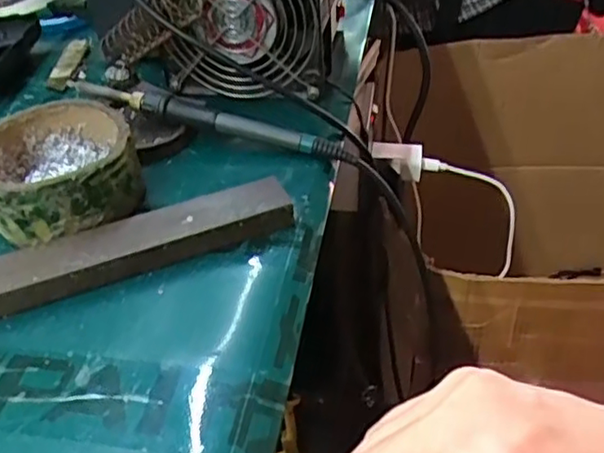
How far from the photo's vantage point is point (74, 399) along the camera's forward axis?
286 millimetres

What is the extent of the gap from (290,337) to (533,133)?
85.1 cm

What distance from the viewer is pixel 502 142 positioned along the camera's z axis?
1.062 meters

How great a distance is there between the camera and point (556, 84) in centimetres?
94.5

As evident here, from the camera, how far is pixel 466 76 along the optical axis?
91.7 cm

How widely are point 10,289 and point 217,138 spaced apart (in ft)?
0.537

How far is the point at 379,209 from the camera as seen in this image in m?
0.587

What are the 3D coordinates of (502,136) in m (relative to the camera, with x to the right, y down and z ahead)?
(0.328, -0.147, 1.049)

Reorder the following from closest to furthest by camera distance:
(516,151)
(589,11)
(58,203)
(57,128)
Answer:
(58,203)
(57,128)
(589,11)
(516,151)

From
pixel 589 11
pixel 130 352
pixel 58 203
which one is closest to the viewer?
pixel 130 352

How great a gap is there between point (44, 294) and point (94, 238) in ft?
0.127

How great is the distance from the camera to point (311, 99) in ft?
1.515

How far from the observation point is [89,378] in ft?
0.962

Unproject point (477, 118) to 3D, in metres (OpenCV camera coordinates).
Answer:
(0.276, -0.170, 1.010)

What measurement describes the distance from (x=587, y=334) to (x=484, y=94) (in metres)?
0.453

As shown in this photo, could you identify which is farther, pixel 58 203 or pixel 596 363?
pixel 596 363

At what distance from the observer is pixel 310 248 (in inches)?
14.00

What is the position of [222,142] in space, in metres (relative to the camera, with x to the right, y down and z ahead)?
(-0.052, -0.055, 0.423)

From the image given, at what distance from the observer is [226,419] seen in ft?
0.902

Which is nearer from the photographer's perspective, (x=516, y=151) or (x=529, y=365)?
(x=529, y=365)

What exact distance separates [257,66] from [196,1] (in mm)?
61

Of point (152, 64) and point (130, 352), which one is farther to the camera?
point (152, 64)

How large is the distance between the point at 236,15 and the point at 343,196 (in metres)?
0.188
